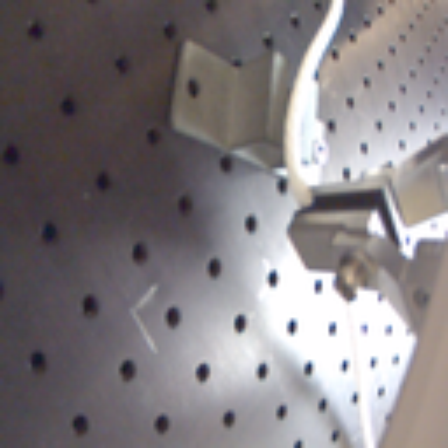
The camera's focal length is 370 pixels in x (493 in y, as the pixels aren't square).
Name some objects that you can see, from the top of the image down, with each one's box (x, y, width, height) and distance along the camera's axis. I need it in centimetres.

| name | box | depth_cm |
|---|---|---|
| white cable | [284, 0, 59, 206] | 14.1 |
| metal angle bracket | [172, 42, 118, 126] | 15.2 |

